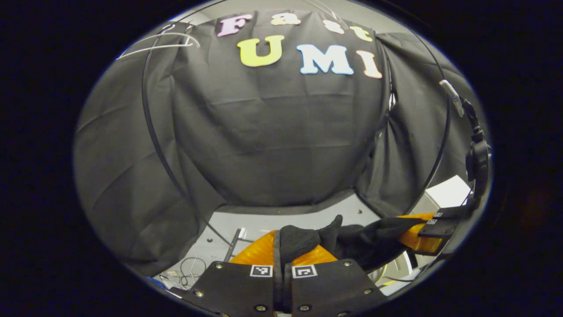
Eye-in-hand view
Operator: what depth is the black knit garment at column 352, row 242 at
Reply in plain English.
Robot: From the viewpoint of this photo, the black knit garment at column 352, row 242 is 14.1 cm away.
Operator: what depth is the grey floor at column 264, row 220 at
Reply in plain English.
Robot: From the viewpoint of this photo, the grey floor at column 264, row 220 is 100.2 cm away.
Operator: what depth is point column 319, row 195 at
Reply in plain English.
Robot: From the viewpoint of this photo, point column 319, row 195 is 110.1 cm away.
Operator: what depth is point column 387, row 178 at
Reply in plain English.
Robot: From the viewpoint of this photo, point column 387, row 178 is 92.3 cm away.
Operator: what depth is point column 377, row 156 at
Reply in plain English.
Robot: From the viewpoint of this photo, point column 377, row 156 is 101.2 cm away.
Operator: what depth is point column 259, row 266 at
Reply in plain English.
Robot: From the viewpoint of this photo, point column 259, row 266 is 7.2 cm away.
